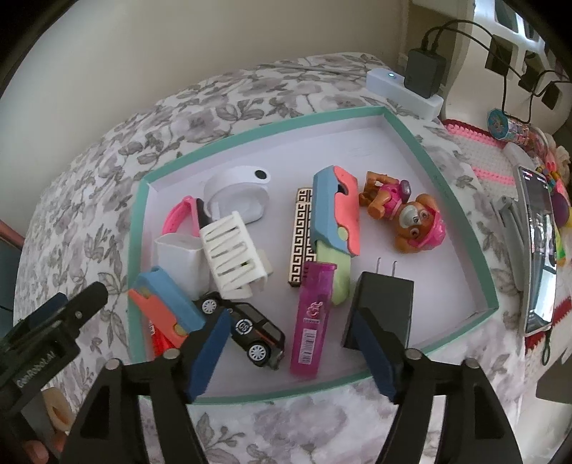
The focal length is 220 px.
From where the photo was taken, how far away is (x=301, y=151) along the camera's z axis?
0.21 metres

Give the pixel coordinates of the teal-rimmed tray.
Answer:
(388,118)

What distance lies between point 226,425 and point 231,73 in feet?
1.81

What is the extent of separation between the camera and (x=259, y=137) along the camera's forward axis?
0.21 m

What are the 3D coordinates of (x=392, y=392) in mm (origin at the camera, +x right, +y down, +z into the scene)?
(37, 51, 61)

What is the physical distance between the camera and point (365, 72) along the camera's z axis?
275 millimetres

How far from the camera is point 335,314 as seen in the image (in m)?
0.15

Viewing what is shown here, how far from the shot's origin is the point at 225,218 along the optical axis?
0.14 meters

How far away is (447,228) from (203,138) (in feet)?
1.01

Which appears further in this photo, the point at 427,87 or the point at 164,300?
the point at 427,87

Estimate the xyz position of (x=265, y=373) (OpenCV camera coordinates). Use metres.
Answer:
(-0.019, 0.090, 0.145)

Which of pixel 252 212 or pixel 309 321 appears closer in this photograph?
pixel 309 321

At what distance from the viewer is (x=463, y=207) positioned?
0.17 metres

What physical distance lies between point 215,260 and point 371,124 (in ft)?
0.72

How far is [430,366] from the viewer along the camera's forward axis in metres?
0.06

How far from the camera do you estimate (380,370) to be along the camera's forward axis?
7.3cm

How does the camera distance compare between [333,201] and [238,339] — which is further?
[333,201]

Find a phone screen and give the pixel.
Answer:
(538, 246)

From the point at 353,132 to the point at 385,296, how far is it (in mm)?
185
